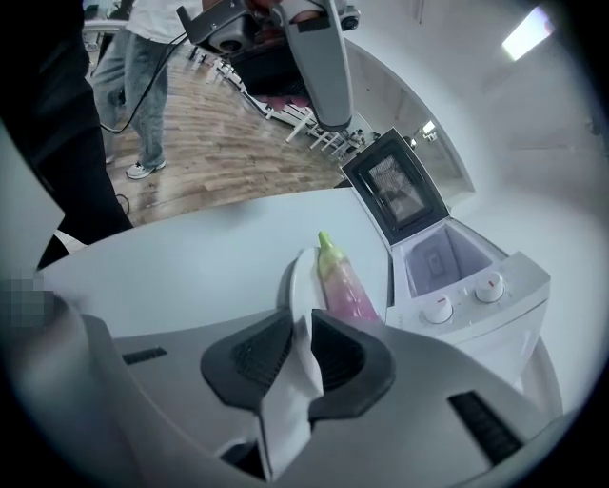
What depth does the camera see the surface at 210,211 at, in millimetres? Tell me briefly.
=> The surface at 210,211 sits about 103 mm away.
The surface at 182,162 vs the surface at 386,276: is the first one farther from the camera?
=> Yes
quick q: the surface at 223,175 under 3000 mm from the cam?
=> Yes
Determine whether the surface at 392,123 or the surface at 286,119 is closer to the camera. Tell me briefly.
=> The surface at 286,119.
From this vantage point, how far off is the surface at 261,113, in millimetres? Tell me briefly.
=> Looks like 2360 mm.
